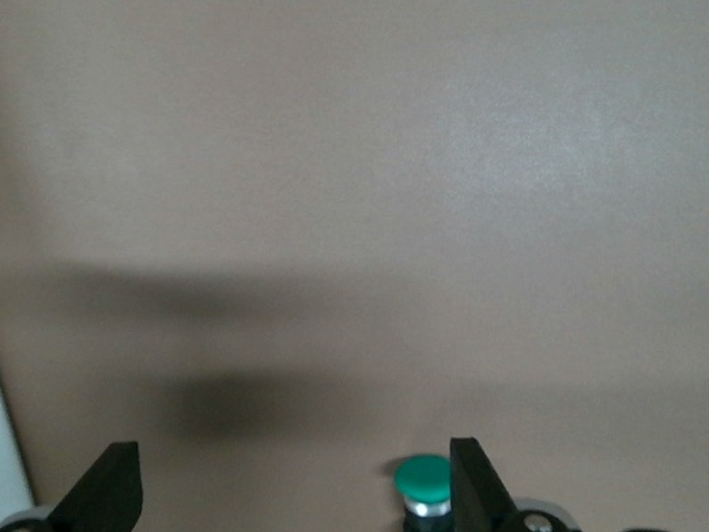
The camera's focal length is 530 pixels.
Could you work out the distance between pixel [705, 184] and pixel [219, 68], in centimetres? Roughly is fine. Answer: about 27 centimetres
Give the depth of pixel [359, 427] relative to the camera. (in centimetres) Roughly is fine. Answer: about 31 centimetres
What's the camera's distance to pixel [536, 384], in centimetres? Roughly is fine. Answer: about 30 centimetres
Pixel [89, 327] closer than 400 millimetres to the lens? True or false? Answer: true
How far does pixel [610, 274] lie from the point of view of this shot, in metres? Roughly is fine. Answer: about 0.30 metres
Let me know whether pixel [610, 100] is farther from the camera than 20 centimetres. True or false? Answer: true
